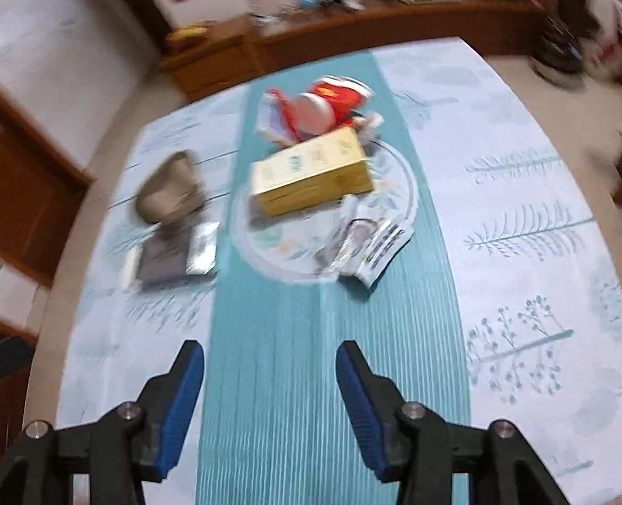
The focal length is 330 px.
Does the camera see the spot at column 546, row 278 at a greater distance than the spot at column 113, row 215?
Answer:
no
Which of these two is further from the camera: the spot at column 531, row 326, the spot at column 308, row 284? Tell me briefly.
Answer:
The spot at column 308, row 284, I'd say.
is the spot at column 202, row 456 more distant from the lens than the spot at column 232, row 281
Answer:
no
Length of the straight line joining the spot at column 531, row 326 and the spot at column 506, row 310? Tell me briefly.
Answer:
Somewhere around 2.7 cm.
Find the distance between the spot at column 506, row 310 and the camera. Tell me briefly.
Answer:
About 22.9 cm from the camera.
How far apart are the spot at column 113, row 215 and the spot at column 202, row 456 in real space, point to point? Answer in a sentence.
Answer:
They're about 39.1 cm apart.
